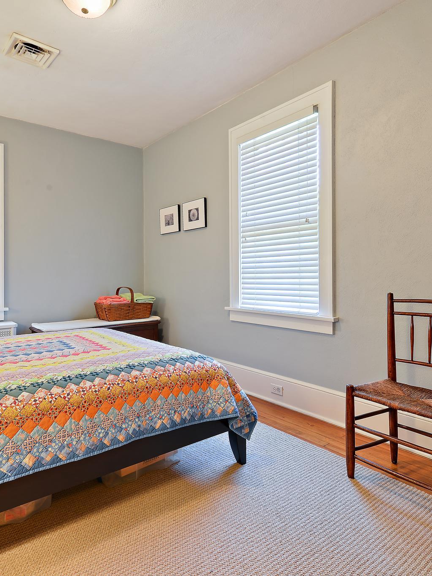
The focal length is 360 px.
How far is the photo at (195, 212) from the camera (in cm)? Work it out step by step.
Endpoints: (194, 200), (194, 229)
Physical size ≈ 28.1 cm
Apparent size = 229 - 200 = 29 px
Depth = focal length * physical size / apparent size = 360 * 28.1 / 29 = 348.8 cm
